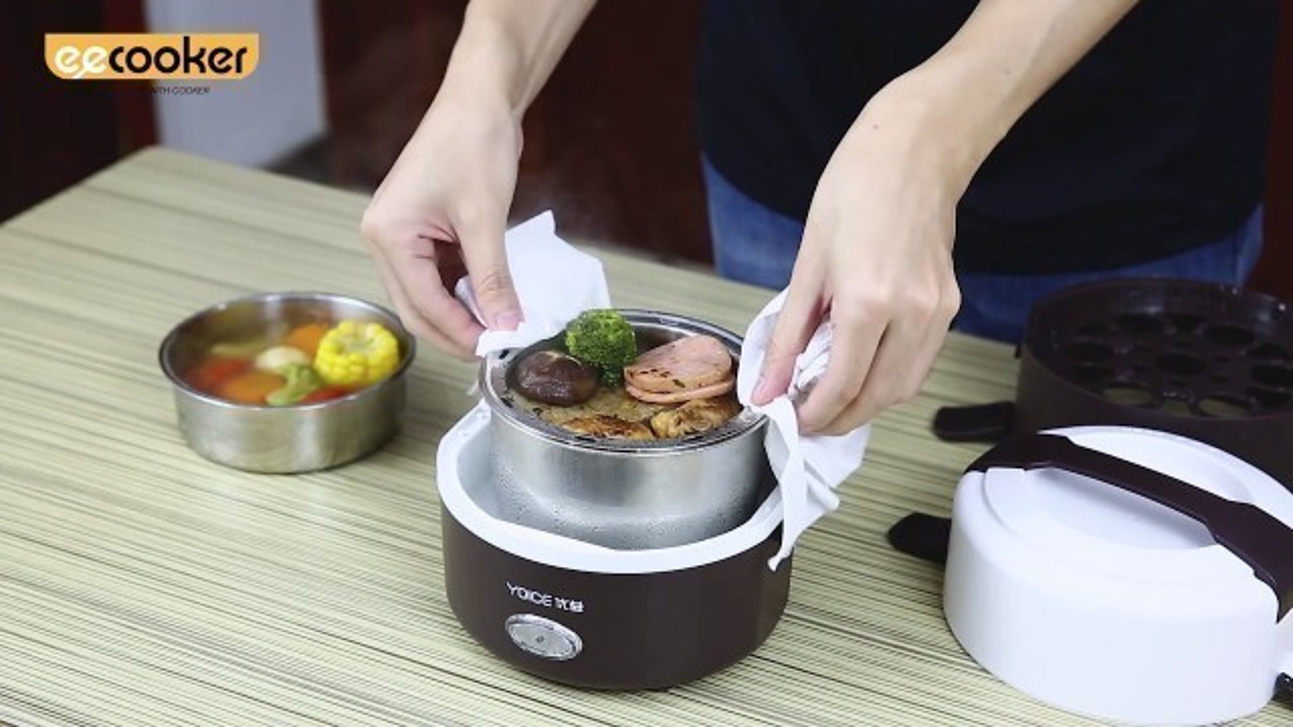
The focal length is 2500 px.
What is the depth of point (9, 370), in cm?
153.9
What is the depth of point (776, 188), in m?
1.742
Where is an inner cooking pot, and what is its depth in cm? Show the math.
Position in the image: (623, 467)
Edges: (491, 449), (762, 475)
Size in pixels = √((762 - 491)² + (475 - 449)²) = 272 px
Actual size ≈ 13.5 cm
Depth = focal length · actual size / size in pixels = 2500 · 13.5 / 272 = 124.1 cm
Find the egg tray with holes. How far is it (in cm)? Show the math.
Position in the image: (1164, 364)
Edges: (1021, 344), (1291, 384)
Size in pixels = √((1291 - 1021)² + (384 - 344)²) = 273 px
Actual size ≈ 15.6 cm
Depth = focal length · actual size / size in pixels = 2500 · 15.6 / 273 = 142.9 cm
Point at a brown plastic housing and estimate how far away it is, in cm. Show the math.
Position in the image: (619, 610)
Edges: (449, 598), (776, 622)
Size in pixels = √((776 - 449)² + (622 - 598)²) = 328 px
Actual size ≈ 16.4 cm
Depth = focal length · actual size / size in pixels = 2500 · 16.4 / 328 = 125.0 cm
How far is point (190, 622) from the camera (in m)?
1.305
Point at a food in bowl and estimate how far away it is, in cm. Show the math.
Position in the image: (269, 346)
Edges: (170, 380), (407, 380)
Size in pixels = 407 - 170 = 237 px
Actual size ≈ 13.9 cm
Depth = focal length · actual size / size in pixels = 2500 · 13.9 / 237 = 146.6 cm
